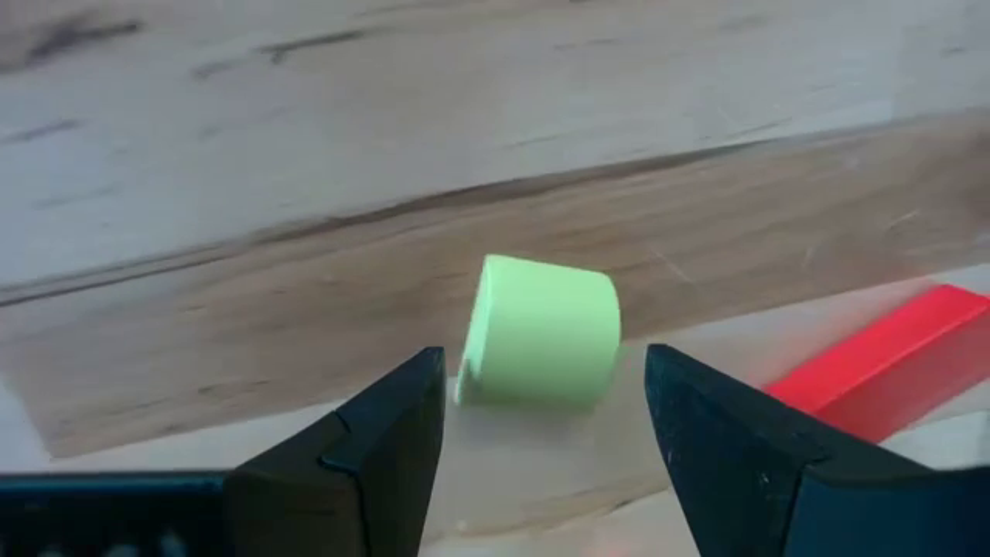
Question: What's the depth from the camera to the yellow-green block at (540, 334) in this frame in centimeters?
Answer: 10.5 centimetres.

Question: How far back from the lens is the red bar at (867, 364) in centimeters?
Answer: 13.7 centimetres.

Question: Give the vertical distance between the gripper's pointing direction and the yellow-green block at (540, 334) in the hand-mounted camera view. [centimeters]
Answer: Up 0.8 centimetres.

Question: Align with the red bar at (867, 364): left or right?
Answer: Right.

